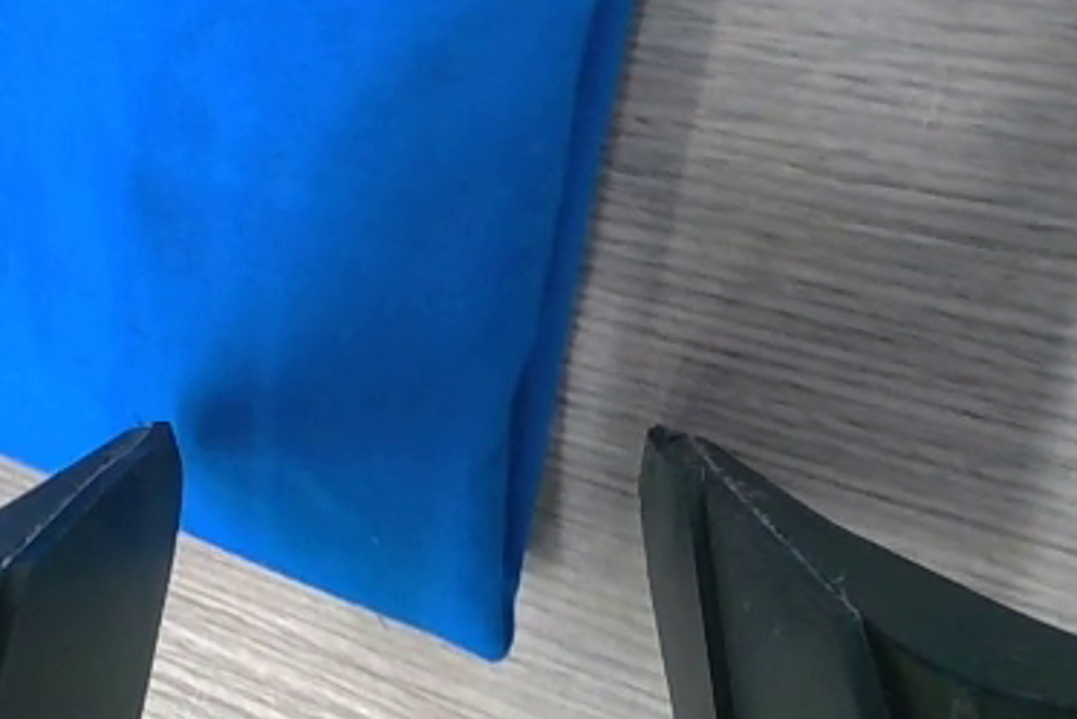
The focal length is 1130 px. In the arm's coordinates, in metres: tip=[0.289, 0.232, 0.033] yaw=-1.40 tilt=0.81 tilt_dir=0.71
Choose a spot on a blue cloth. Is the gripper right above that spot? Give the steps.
Blue cloth: pixel (85, 38)
Going straight down, the gripper lands at: (438, 448)
Error right in the image ≈ -0.060 m
Error up in the image ≈ 0.056 m
Image right, in the arm's axes = (cos(yaw), sin(yaw)) = (cos(-1.40), sin(-1.40)) = (0.170, -0.985)
Image up, in the arm's axes = (-sin(yaw), cos(yaw)) = (0.985, 0.170)
Move = error right × image right + error up × image up = -0.060 × (0.170, -0.985) + 0.056 × (0.985, 0.170) = (0.045, 0.069) m
Goal = tip + move = (0.289, 0.232) + (0.045, 0.069) = (0.334, 0.301) m
Distance to move = √(0.045² + 0.069²) = 0.082 m
Lined up (within 0.02 m)? 0.082 ≥ 0.02, so no
